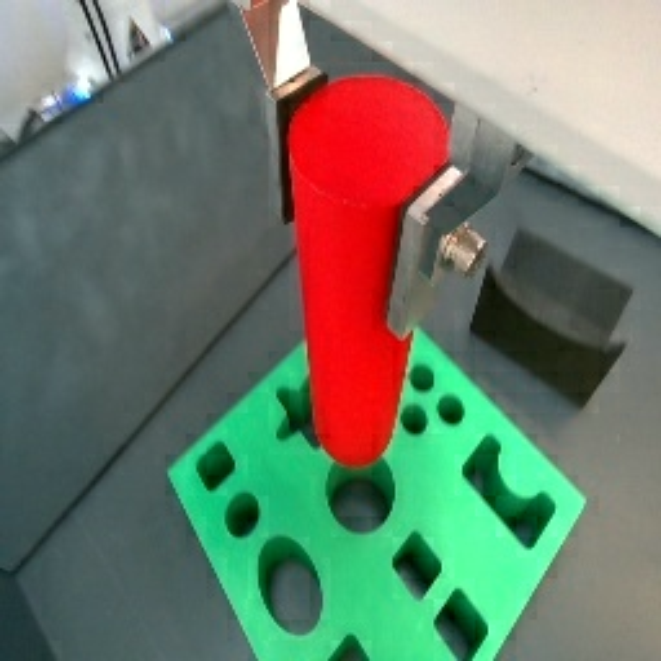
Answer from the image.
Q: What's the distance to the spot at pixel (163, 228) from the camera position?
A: Approx. 41.1 centimeters
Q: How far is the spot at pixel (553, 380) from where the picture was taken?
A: Approx. 39.0 centimeters
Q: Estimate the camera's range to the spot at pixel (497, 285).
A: Approx. 37.8 centimeters
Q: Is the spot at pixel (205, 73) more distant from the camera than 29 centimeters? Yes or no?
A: Yes
